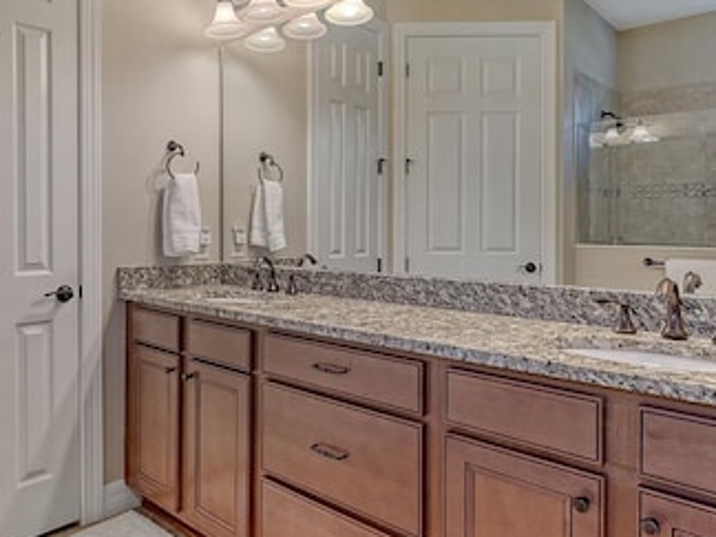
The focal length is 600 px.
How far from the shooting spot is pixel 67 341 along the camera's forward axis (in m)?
2.19

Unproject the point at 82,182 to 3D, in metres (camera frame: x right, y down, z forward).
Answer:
(-1.09, -0.34, 2.19)

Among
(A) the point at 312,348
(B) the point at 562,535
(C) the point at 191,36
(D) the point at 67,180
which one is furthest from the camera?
(C) the point at 191,36

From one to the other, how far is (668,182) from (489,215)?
50 cm

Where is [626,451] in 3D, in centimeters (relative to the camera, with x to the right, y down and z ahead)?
(50, 35, 130)

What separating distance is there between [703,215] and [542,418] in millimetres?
772

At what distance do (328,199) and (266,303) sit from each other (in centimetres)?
55

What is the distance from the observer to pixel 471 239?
213 cm

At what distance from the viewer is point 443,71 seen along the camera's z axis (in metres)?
2.16

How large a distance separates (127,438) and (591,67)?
2181 millimetres

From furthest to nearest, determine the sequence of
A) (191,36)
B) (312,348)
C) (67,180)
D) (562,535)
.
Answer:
(191,36)
(67,180)
(312,348)
(562,535)

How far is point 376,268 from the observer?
2.33 meters

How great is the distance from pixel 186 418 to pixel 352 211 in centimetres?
101

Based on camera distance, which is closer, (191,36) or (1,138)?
(1,138)

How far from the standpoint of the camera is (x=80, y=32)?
2144 millimetres

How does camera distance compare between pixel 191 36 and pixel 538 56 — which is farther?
pixel 191 36

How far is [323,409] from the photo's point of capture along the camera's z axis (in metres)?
1.74

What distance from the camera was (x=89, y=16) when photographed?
85.3 inches

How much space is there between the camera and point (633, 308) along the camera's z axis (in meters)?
1.81

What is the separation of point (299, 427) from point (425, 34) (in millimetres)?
1426

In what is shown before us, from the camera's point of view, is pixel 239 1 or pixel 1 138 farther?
pixel 239 1

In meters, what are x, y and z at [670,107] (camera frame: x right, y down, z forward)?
(0.83, -0.45, 1.79)

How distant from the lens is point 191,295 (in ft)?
7.81
